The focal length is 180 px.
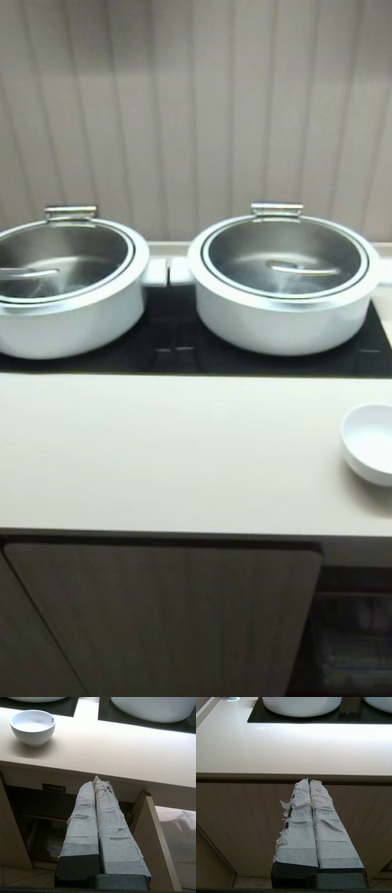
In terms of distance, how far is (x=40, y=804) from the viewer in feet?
2.538

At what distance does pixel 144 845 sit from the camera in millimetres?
453

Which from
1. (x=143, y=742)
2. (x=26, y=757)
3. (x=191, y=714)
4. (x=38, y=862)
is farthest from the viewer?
(x=38, y=862)

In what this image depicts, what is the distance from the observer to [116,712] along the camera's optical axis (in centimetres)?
63.7

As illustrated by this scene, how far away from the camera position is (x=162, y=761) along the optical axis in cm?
50.2

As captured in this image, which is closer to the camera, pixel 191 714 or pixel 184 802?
pixel 184 802

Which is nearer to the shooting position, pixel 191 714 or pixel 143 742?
pixel 143 742

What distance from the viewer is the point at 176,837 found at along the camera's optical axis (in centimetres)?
82.0

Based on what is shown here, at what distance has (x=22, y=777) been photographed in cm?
45.5

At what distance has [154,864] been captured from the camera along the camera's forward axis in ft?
1.312

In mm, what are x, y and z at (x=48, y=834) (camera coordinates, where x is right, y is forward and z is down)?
(-265, 908, 212)

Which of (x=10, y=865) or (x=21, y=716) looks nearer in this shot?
(x=21, y=716)

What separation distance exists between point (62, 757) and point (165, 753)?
300mm

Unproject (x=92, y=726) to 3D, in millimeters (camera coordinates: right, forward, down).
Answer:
(-19, 566, -221)

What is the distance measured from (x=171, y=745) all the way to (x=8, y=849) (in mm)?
860

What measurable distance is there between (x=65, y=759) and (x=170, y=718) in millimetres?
410

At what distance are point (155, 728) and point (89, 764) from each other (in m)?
0.314

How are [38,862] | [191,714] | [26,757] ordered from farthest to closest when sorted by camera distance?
[38,862], [191,714], [26,757]

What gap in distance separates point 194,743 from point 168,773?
8.06 inches

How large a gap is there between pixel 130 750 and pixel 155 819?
0.210 metres

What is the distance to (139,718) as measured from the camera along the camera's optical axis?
2.074 feet

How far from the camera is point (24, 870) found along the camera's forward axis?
1.110 metres

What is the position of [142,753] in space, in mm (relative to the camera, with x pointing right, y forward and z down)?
(124, 513, -118)
